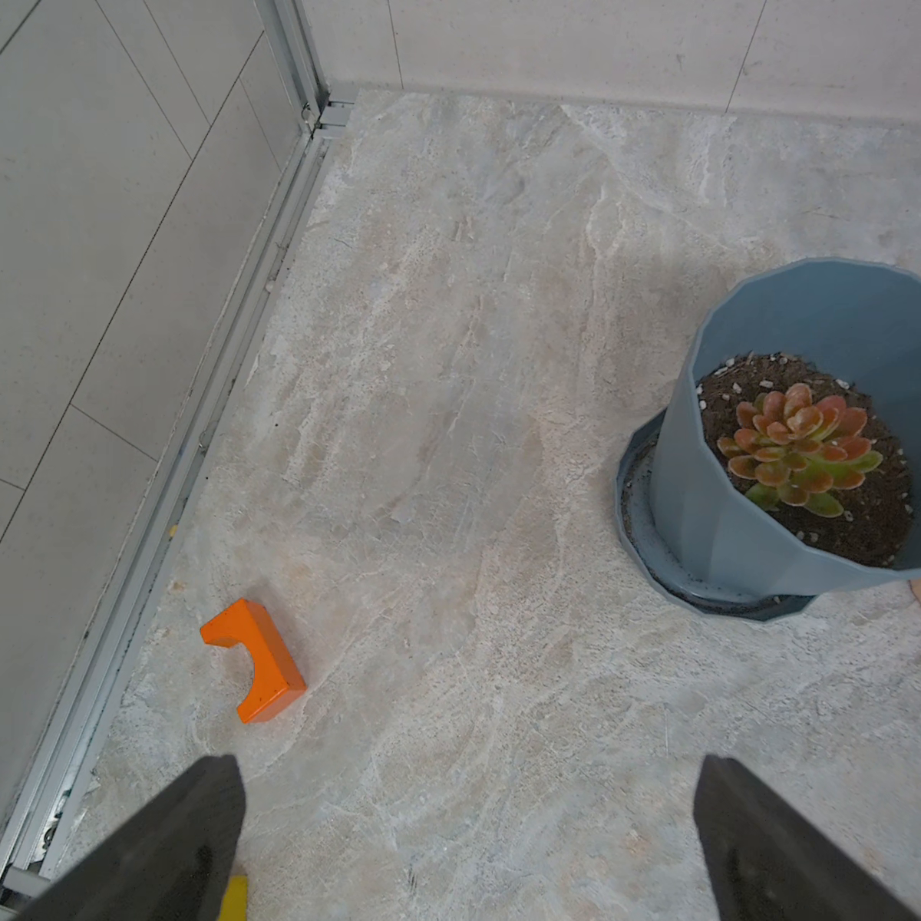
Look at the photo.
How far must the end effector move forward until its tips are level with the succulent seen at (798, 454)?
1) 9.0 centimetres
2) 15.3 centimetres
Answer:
2
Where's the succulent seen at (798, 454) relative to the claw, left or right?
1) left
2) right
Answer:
2
